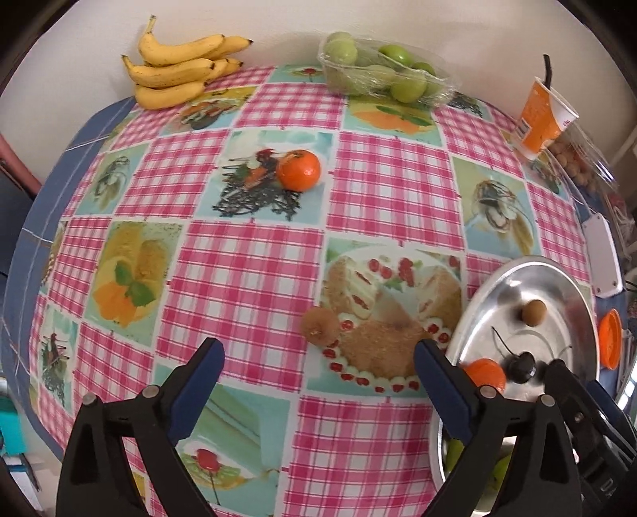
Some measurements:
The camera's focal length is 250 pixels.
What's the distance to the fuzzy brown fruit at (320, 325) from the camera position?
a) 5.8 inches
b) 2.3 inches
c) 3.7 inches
a

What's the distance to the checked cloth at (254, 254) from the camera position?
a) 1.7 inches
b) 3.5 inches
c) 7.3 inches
c

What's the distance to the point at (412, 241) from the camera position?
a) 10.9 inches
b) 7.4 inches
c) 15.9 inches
b

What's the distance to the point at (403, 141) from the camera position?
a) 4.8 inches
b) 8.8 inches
b

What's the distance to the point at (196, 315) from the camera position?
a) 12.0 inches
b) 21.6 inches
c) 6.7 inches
c

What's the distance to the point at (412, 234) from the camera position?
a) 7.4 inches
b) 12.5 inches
a

